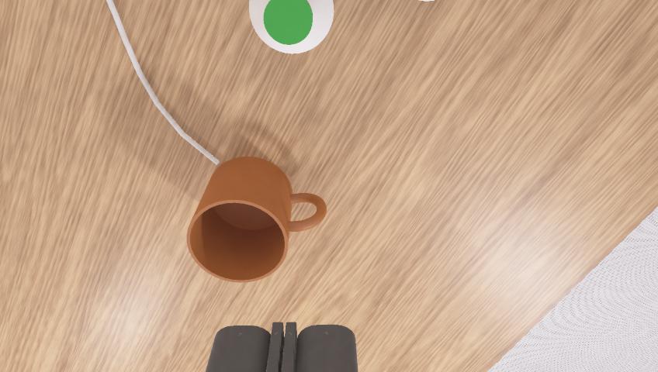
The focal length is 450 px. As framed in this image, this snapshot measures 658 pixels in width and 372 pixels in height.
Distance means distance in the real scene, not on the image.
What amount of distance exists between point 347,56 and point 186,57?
5.88 inches

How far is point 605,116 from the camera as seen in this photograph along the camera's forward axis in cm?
45.7

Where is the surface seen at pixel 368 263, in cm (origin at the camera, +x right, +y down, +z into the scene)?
(4.7, 9.3, 53.9)

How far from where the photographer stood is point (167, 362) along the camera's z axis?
2.001 feet

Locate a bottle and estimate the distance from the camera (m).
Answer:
[292,22], 0.277 m

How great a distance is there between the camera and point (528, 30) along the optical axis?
416mm

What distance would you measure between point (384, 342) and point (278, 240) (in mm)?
240

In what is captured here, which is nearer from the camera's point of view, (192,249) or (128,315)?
(192,249)

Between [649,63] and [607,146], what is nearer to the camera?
[649,63]

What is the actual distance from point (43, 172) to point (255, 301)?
27.5 cm

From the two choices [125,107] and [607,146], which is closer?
[125,107]

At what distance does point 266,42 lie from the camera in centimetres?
32.0

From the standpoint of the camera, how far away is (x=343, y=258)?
21.03 inches

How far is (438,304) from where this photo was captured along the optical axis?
1.876ft

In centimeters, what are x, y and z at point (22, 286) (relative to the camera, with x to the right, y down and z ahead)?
(-36.7, 12.0, 54.3)

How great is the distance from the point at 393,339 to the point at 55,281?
0.425 meters

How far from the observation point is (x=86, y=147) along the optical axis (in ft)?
1.512

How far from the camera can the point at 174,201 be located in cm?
49.3

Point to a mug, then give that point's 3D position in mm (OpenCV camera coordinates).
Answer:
(244,228), at (-95, 47, 506)
